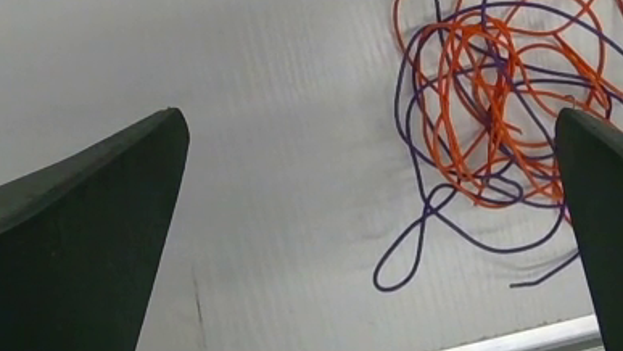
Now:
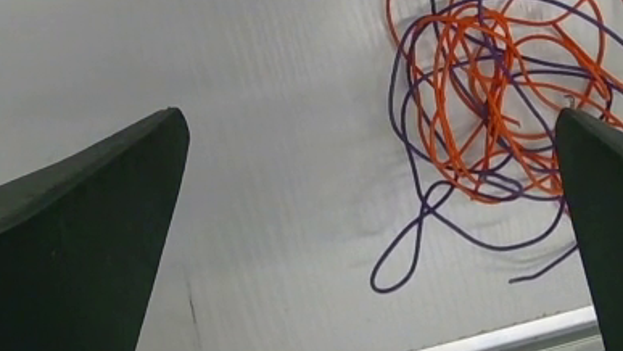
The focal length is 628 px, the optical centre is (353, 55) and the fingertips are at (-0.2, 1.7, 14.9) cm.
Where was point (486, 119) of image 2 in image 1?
[489, 126]
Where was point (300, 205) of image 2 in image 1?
[306, 207]
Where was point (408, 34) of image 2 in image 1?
[413, 42]
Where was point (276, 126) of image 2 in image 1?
[284, 130]
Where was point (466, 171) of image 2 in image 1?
[469, 176]
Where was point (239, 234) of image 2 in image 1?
[246, 236]
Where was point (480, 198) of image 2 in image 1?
[483, 203]
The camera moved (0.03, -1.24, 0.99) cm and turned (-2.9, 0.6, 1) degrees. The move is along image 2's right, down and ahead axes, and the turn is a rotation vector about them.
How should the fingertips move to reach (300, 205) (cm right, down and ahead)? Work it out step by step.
Same point in image 1: (306, 207)
Lens distortion: small
With the camera's turn undone = (306, 207) rotated by (2.9, -0.6, -1) degrees = (302, 175)
Shift in y = 175 − 205 = -30 px
Pixels from centre = 175 − 55 = 120 px
Depth = (focal length × move down − pixels from centre × move ahead) / shift = (628 × (-1.24) − 120 × 0.99) / (-30) = (-778.72 − 118.8) / (-30) = -897.52 / (-30) = 29.9 cm
Right of the camera = (x − centre x) × depth / focal length = (300 − 353) × 29.9 / 628 = -2.5 cm
Down from the camera = (y − centre y) × depth / focal length = (205 − 55) × 29.9 / 628 = 7.1 cm
From the fingertips = (right, down, depth) − fingertips = (-2.5, 7.1, 29.9) − (-0.2, 1.7, 14.9) = (-2.3, 5.4, 15.0) cm
Would closing now pinch that exact spot? no
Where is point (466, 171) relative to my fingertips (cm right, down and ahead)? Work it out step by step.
Same point in image 1: (469, 176)
Lens distortion: small
With the camera's turn undone = (469, 176) rotated by (2.9, -0.6, -1) degrees = (463, 141)
Shift in y = 141 − 171 = -30 px
Pixels from centre = 141 − 55 = 86 px
Depth = (focal length × move down − pixels from centre × move ahead) / shift = (628 × (-1.24) − 86 × 0.99) / (-30) = (-778.72 − 85.14) / (-30) = -863.86 / (-30) = 28.8 cm
Right of the camera = (x − centre x) × depth / focal length = (466 − 353) × 28.8 / 628 = 5.2 cm
Down from the camera = (y − centre y) × depth / focal length = (171 − 55) × 28.8 / 628 = 5.3 cm
From the fingertips = (right, down, depth) − fingertips = (5.2, 5.3, 28.8) − (-0.2, 1.7, 14.9) = (5.4, 3.6, 13.9) cm
Would closing now pinch that exact spot? no
